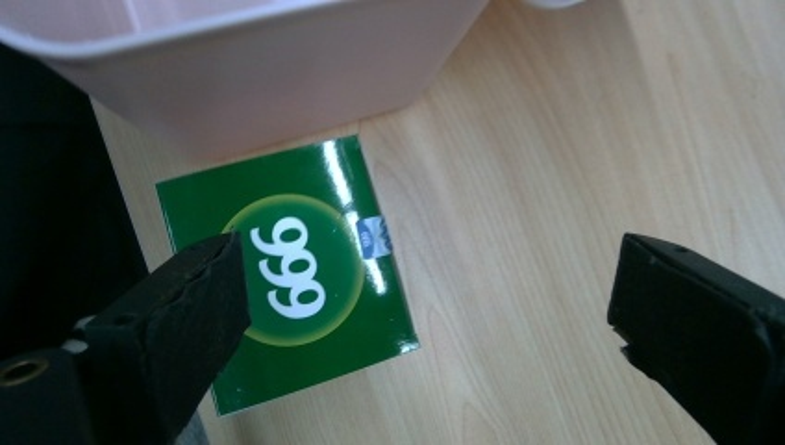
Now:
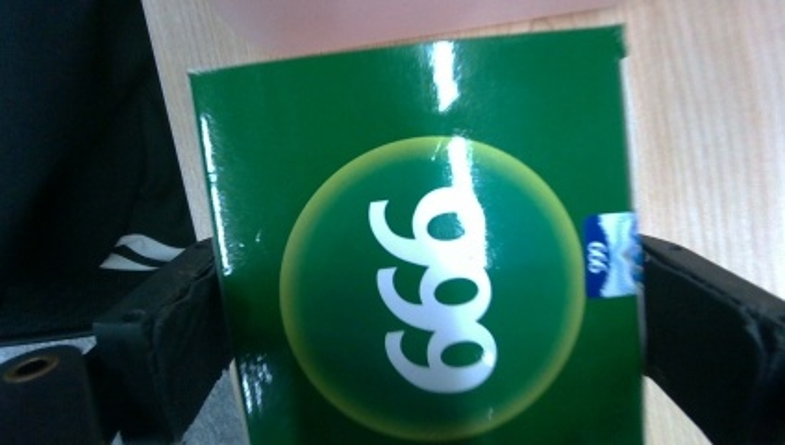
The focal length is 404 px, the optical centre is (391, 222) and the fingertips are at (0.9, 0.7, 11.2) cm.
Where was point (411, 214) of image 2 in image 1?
[271, 232]
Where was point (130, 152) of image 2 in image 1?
[88, 244]
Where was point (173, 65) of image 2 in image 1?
[128, 177]
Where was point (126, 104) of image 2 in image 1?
[85, 208]
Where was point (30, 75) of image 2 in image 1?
[20, 196]
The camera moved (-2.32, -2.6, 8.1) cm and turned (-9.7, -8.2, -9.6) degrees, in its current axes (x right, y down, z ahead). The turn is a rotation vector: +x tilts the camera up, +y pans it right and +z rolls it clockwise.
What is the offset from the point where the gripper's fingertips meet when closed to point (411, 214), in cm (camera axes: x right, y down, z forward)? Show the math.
Match in image 1: (271, 232)
Lens distortion: small
Corrected for the turn = (271, 232) rotated by (9.7, 8.2, 9.6) degrees = (336, 149)
Disparity in x = 336 − 411 = -75 px
Pixels from centre = 336 − 391 = -55 px
Depth = (focal length × move right − pixels from centre × move ahead) ÷ disparity = (404 × (-2.32) − (-55) × 8.1) ÷ (-75) = (-937.28 − (-445.5)) ÷ (-75) = -491.78 ÷ (-75) = 6.6 cm
Right of the camera = (x − centre x) × depth ÷ focal length = (411 − 391) × 6.6 ÷ 404 = 0.3 cm
Down from the camera = (y − centre y) × depth ÷ focal length = (214 − 222) × 6.6 ÷ 404 = -0.1 cm
Offset = (right, down, depth) − fingertips = (0.3, -0.1, 6.6) − (0.9, 0.7, 11.2) = (-0.6, -0.8, -4.6) cm
Between the fingers? no
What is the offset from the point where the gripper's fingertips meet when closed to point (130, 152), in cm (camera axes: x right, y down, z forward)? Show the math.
Match in image 1: (88, 244)
Lens distortion: small
Corrected for the turn = (88, 244) rotated by (9.7, 8.2, 9.6) degrees = (172, 134)
Disparity in x = 172 − 130 = 42 px
Pixels from centre = 172 − 391 = -219 px
Depth = (focal length × move right − pixels from centre × move ahead) ÷ disparity = (404 × (-2.32) − (-219) × 8.1) ÷ 42 = (-937.28 − (-1773.9)) ÷ 42 = 836.62 ÷ 42 = 19.9 cm
Right of the camera = (x − centre x) × depth ÷ focal length = (130 − 391) × 19.9 ÷ 404 = -12.9 cm
Down from the camera = (y − centre y) × depth ÷ focal length = (152 − 222) × 19.9 ÷ 404 = -3.4 cm
Offset = (right, down, depth) − fingertips = (-12.9, -3.4, 19.9) − (0.9, 0.7, 11.2) = (-13.8, -4.1, 8.7) cm
Between the fingers? no
